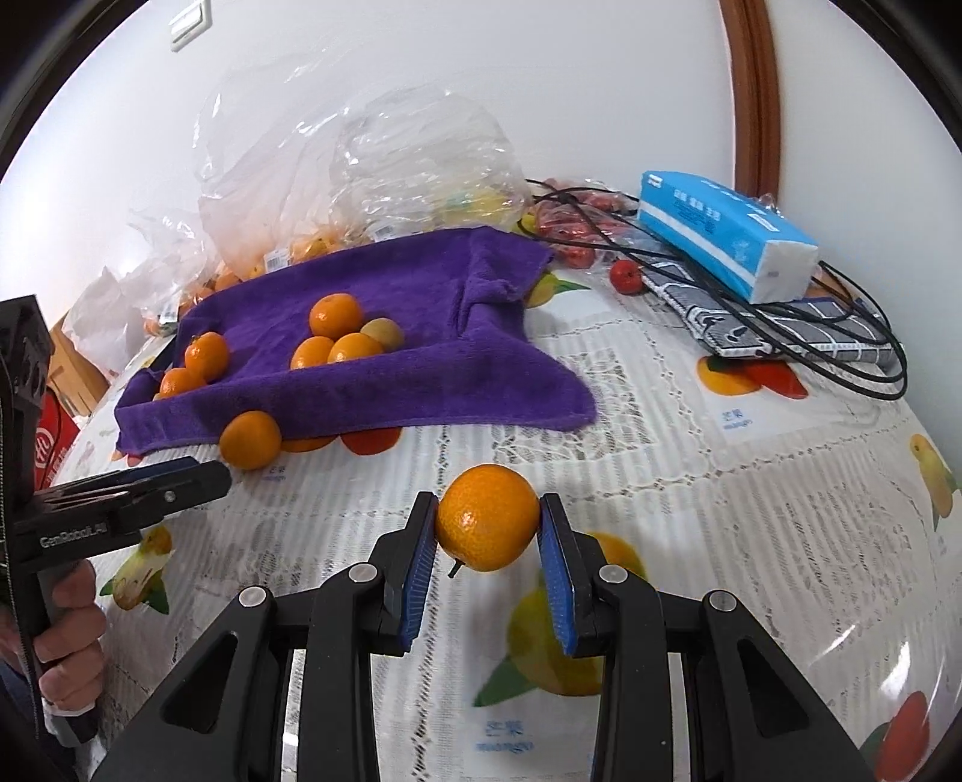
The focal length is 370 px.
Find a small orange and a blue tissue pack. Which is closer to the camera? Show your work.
Small orange: at (487, 519), depth: about 10.0 cm
Blue tissue pack: at (725, 234), depth: about 20.7 cm
Depths: 10.0 < 20.7
Answer: small orange
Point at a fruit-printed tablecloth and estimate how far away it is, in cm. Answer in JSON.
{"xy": [692, 482], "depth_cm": 14.0}
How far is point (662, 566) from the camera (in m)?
0.12
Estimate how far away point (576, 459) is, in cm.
16.1
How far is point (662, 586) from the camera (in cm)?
11.3
